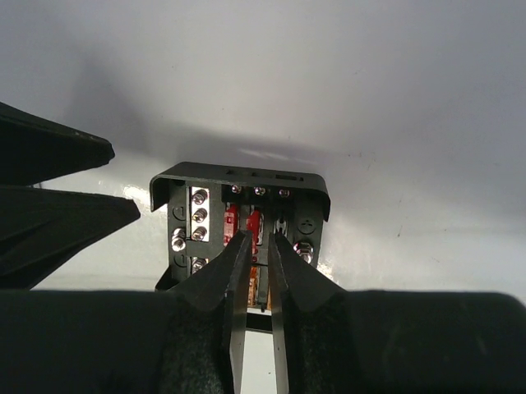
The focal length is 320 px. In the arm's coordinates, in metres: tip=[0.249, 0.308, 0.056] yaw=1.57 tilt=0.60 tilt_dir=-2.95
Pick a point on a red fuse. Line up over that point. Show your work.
Red fuse: pixel (231, 213)
Going straight down, the gripper lands at: (257, 227)
Error right in the image ≈ -0.012 m
Error up in the image ≈ 0.008 m
Image right, in the arm's axes = (cos(yaw), sin(yaw)) = (cos(1.57), sin(1.57)) = (0.001, 1.000)
Image up, in the arm's axes = (-sin(yaw), cos(yaw)) = (-1.000, 0.001)
Move = error right × image right + error up × image up = -0.012 × (0.001, 1.000) + 0.008 × (-1.000, 0.001) = (-0.008, -0.012) m
Goal = tip + move = (0.249, 0.308) + (-0.008, -0.012) = (0.241, 0.296) m
Distance to move = √((-0.008)² + (-0.012)²) = 0.014 m
Lined up before the move (within 0.02 m)? 0.014 < 0.02, so yes
